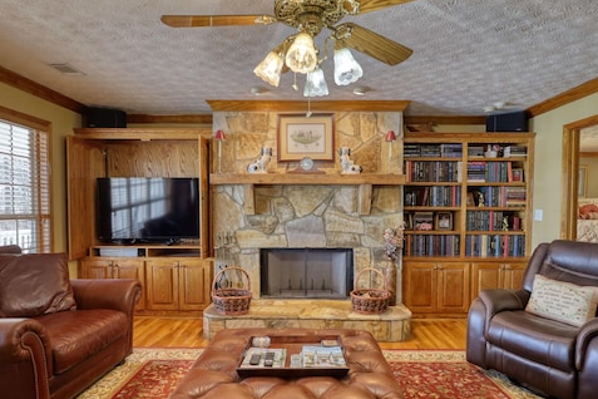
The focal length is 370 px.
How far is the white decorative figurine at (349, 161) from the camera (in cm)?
408.2
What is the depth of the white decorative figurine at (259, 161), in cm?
405.1
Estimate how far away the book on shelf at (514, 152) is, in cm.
443.8
